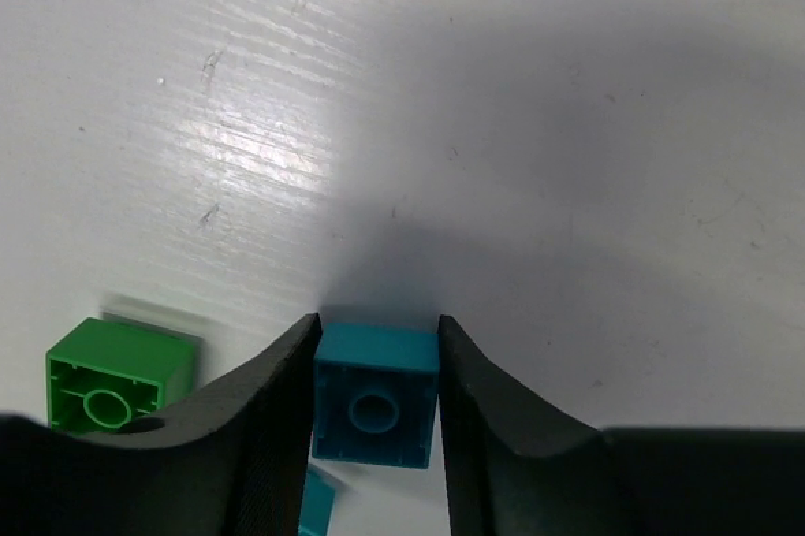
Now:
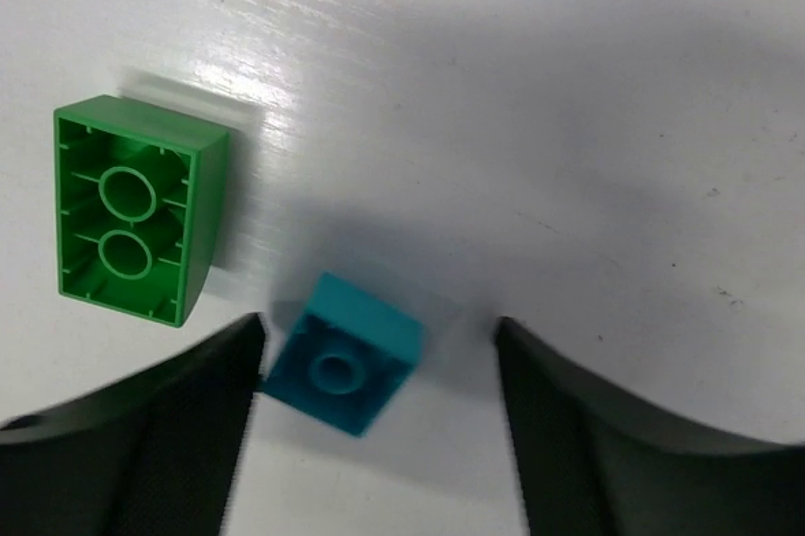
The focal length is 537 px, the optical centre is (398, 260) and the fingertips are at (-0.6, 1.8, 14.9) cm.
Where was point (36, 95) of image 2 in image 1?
[32, 310]
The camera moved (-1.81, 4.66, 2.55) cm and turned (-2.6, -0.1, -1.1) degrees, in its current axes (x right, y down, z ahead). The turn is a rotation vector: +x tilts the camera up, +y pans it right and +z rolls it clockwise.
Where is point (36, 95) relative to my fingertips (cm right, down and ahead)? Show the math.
In image 1: (32, 310)
Lens distortion: small
Corrected for the turn = (32, 310) rotated by (2.6, 0.1, 1.1) degrees = (34, 278)
Parallax in y = 278 - 95 = 183 px
Pixels from centre = 278 - 260 = 18 px
Depth = (focal length * move down - pixels from centre * move ahead) / parallax = (537 * 4.66 - 18 * 2.55) / 183 = (2502.42 - 45.9) / 183 = 2456.52 / 183 = 13.4 cm
Right of the camera ~ -9.2 cm
Down from the camera ~ -4.2 cm
From the fingertips = (right, down, depth) - fingertips = (-9.2, -4.2, 13.4) - (-0.6, 1.8, 14.9) = (-8.6, -6.0, -1.5) cm
If I closed now, would that point be between the fingertips? no
